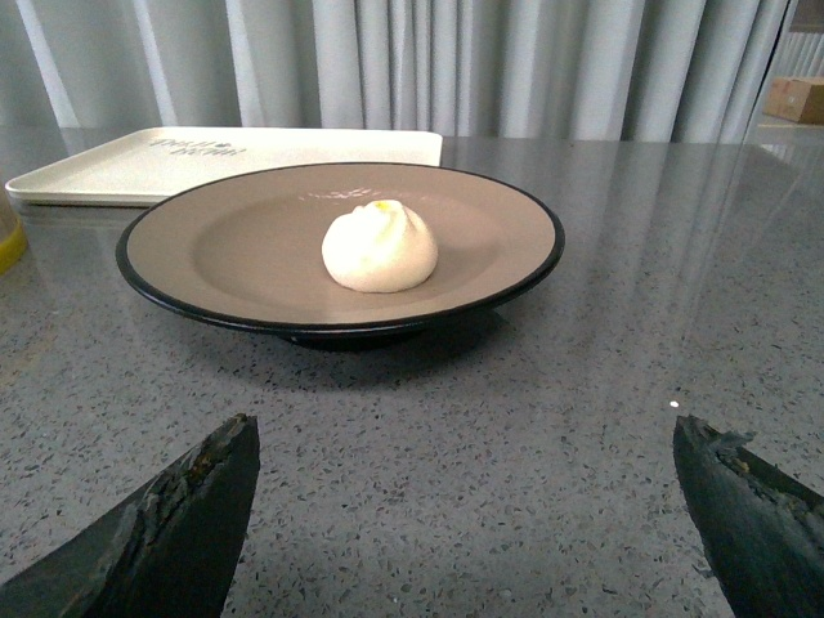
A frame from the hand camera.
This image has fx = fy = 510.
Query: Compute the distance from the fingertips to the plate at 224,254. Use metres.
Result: 0.217
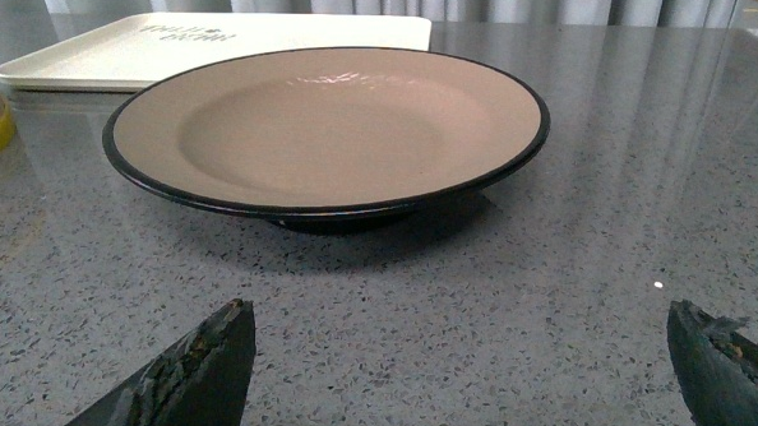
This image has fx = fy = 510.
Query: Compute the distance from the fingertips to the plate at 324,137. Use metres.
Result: 0.224
